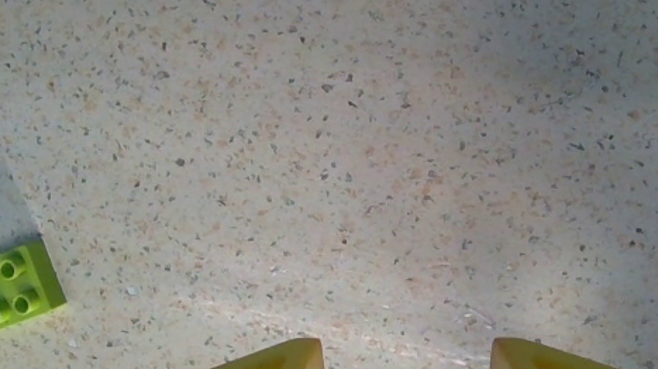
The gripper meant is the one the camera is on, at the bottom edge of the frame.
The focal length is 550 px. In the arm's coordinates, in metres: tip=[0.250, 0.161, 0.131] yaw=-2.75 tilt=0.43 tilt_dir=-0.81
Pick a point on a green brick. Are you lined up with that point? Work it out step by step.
Green brick: pixel (0, 293)
Going straight down, the gripper lands at: (456, 232)
Offset right in the picture ≈ -0.199 m
Offset up in the picture ≈ -0.029 m
Picture right, in the arm's axes = (cos(yaw), sin(yaw)) = (cos(-2.75), sin(-2.75)) = (-0.924, -0.382)
Picture up, in the arm's axes = (-sin(yaw), cos(yaw)) = (0.382, -0.924)
Move = offset right × picture right + offset up × picture up = -0.199 × (-0.924, -0.382) + (-0.029) × (0.382, -0.924) = (0.173, 0.103) m
Target = tip + move = (0.250, 0.161) + (0.173, 0.103) = (0.423, 0.264) m
Distance to move = √(0.173² + 0.103²) = 0.201 m
Lined up (within 0.02 m)? 0.201 ≥ 0.02, so no
